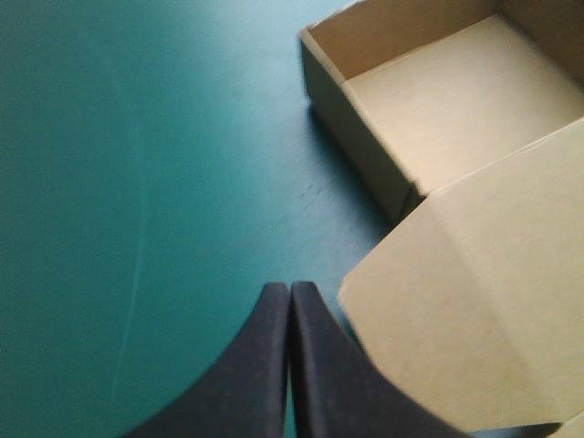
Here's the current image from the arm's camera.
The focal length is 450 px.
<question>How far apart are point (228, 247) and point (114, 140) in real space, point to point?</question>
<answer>approx. 18.8 centimetres</answer>
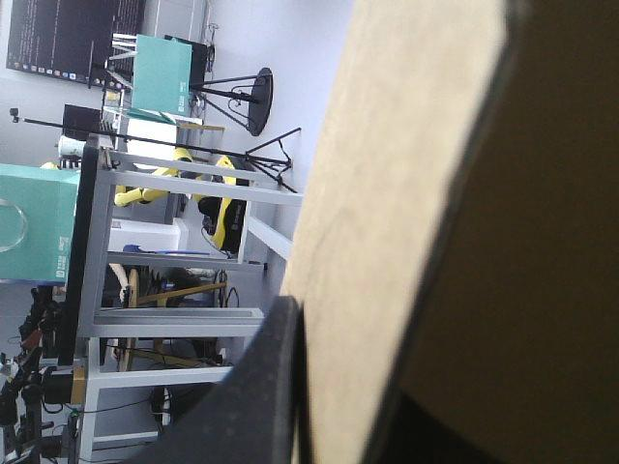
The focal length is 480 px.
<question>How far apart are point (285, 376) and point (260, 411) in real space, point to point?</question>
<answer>approx. 1.2 centimetres</answer>
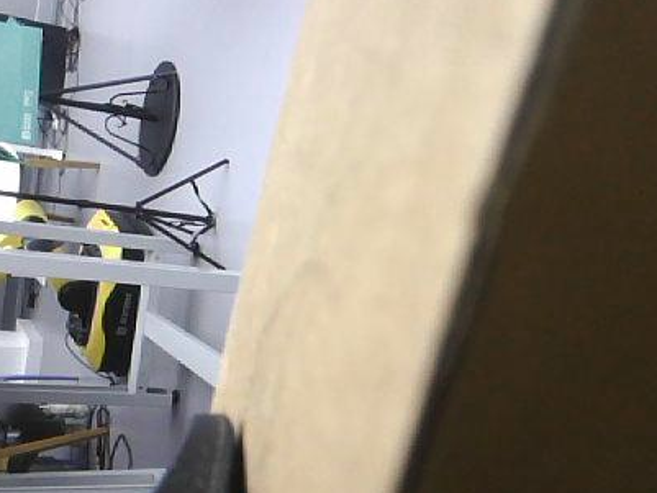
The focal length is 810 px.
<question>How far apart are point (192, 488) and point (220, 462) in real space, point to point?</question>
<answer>approx. 0.7 centimetres</answer>
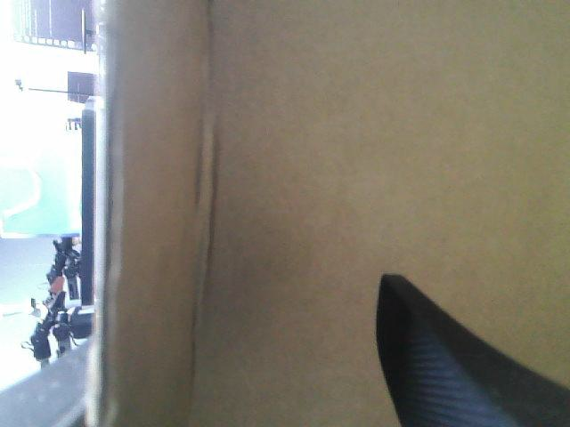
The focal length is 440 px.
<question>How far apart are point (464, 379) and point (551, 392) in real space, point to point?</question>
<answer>approx. 1.2 centimetres</answer>
